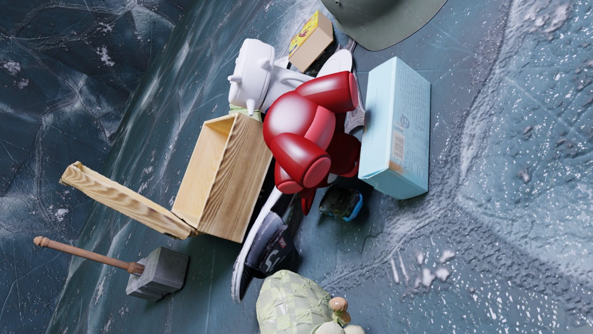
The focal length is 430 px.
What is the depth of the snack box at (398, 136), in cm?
55.0
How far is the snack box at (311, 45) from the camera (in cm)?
88.0
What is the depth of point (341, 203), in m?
0.595
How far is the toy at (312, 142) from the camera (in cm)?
58.1
